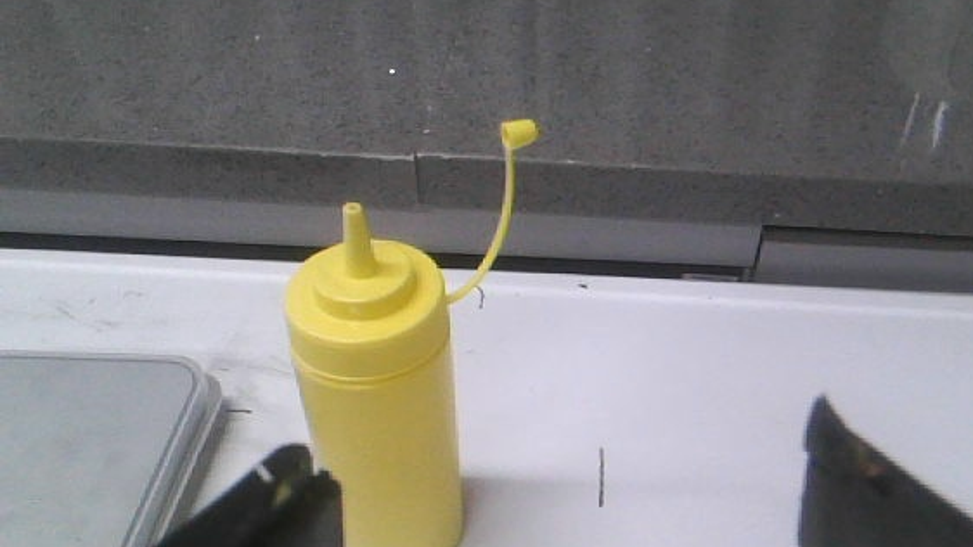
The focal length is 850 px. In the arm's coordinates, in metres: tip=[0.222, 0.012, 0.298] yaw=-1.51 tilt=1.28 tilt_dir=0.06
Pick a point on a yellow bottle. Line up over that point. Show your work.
Yellow bottle: pixel (367, 315)
Spot straight below the gripper: below the image
Error right in the image ≈ -0.070 m
Error up in the image ≈ 0.160 m
Image right, in the arm's axes = (cos(yaw), sin(yaw)) = (cos(-1.51), sin(-1.51)) = (0.061, -0.998)
Image up, in the arm's axes = (-sin(yaw), cos(yaw)) = (0.998, 0.061)
Move = error right × image right + error up × image up = -0.070 × (0.061, -0.998) + 0.160 × (0.998, 0.061) = (0.155, 0.080) m
Target = tip + move = (0.222, 0.012) + (0.155, 0.080) = (0.377, 0.092) m
Distance to move = √(0.155² + 0.080²) = 0.174 m
Lined up before moving (within 0.02 m)? 0.174 ≥ 0.02, so no
